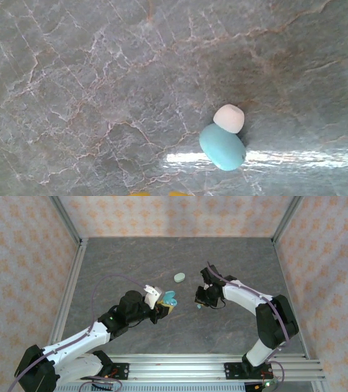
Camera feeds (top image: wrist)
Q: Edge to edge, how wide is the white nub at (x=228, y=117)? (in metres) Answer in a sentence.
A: A grasp on the white nub at (x=228, y=117) requires a jaw opening of about 0.012 m.
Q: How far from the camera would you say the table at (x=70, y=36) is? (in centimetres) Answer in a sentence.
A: The camera is separated from the table at (x=70, y=36) by 14.6 cm.
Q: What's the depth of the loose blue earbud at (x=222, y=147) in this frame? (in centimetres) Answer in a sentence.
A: Measured from the camera, the loose blue earbud at (x=222, y=147) is 11.6 cm away.
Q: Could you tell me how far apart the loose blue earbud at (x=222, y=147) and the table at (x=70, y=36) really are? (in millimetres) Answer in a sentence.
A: The real-world distance between the loose blue earbud at (x=222, y=147) and the table at (x=70, y=36) is approximately 94 mm.
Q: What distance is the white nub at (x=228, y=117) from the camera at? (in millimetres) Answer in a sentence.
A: The range from the camera to the white nub at (x=228, y=117) is 115 mm.
